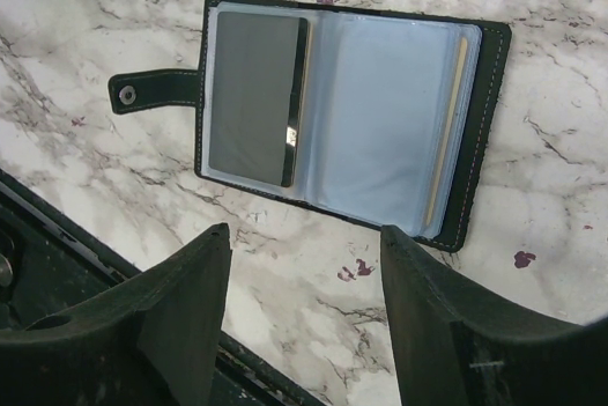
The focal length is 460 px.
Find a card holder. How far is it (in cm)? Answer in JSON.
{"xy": [349, 115], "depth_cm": 21.5}
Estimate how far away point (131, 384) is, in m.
0.07
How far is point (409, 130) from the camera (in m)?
0.20
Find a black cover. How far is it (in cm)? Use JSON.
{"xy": [496, 34], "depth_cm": 18.8}
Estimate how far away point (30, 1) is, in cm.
30.9
